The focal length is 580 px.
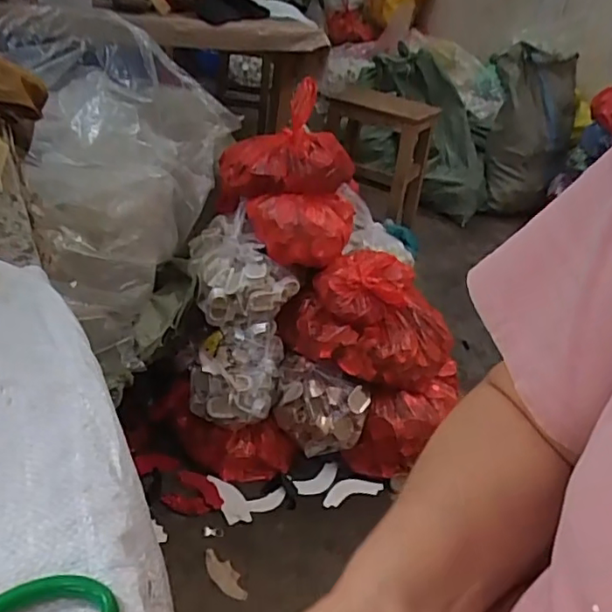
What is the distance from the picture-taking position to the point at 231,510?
1114 millimetres

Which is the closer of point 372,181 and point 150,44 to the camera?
point 150,44

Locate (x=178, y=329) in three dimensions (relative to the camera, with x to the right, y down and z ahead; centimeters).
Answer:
(-25.7, 4.7, 116.0)

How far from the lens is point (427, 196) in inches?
101.95

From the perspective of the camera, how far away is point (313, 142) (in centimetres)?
115.9

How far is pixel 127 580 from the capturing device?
0.880 feet

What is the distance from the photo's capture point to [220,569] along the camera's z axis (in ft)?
3.33

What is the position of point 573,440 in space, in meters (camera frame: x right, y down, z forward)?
(0.129, 0.065, 0.278)

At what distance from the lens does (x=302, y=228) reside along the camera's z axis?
43.72 inches

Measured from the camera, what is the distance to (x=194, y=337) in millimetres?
1179

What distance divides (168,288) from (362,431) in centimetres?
48.6

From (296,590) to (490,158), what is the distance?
223.2 cm

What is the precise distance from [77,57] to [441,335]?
883 millimetres

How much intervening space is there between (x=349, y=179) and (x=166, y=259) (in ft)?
1.50

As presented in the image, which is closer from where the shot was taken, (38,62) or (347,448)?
(38,62)

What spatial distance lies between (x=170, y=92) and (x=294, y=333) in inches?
21.43

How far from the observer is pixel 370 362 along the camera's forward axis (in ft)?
3.68

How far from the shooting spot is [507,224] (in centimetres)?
252.4

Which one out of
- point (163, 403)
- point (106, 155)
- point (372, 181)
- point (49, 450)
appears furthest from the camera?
point (372, 181)

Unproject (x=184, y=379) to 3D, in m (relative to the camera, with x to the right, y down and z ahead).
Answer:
(-0.258, 0.155, 1.223)

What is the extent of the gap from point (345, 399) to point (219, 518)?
13.02 inches

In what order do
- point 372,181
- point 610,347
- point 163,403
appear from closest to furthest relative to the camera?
1. point 610,347
2. point 163,403
3. point 372,181

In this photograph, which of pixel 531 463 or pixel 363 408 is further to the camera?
pixel 363 408
